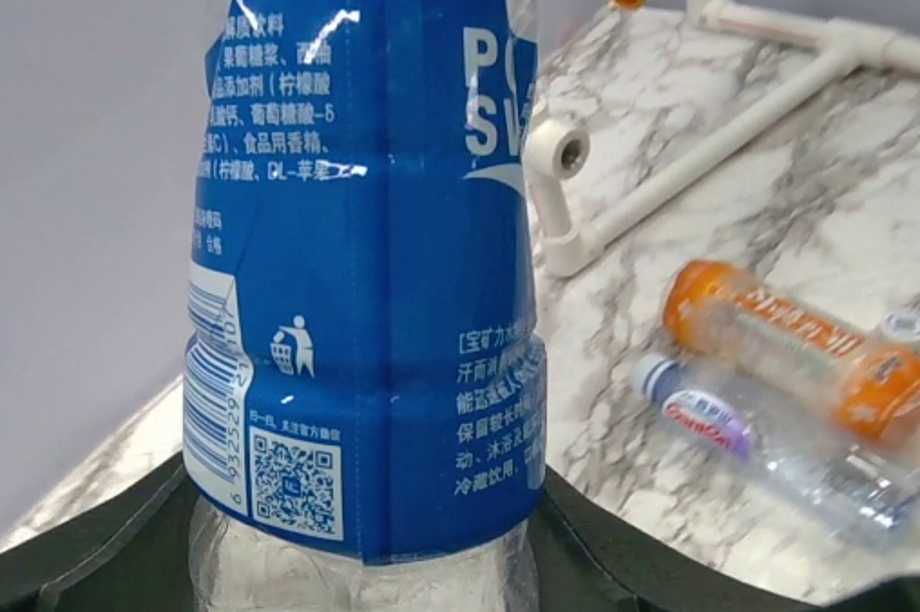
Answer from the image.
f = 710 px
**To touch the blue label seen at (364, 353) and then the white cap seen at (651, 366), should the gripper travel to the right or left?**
Right.

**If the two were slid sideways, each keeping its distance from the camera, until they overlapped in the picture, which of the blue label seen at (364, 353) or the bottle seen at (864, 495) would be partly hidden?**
The bottle.

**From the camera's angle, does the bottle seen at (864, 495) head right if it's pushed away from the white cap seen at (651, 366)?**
Yes.

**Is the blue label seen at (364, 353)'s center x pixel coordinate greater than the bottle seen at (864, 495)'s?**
No.

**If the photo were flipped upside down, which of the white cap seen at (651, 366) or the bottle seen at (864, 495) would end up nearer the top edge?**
The bottle.

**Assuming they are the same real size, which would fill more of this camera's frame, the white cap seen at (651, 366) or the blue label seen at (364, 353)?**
The blue label.

